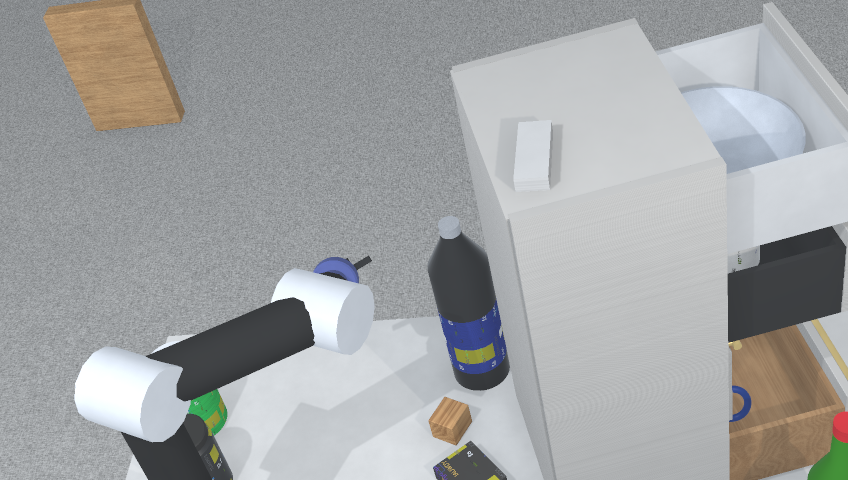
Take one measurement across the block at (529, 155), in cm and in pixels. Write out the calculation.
True size ≈ 3.7 cm
Edge pixels: (515, 155), (551, 157)
Apparent size = √((551 - 515)² + (157 - 155)²) = 36 px
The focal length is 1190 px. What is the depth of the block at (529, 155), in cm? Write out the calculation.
Depth = focal length × true size / apparent size = 1190 × 3.7 / 36 = 122.3 cm
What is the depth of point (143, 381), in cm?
132.0
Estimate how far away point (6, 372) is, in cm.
305.1
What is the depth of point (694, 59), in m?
1.413
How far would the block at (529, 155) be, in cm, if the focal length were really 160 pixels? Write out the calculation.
Depth = focal length × true size / apparent size = 160 × 3.7 / 36 = 16.4 cm
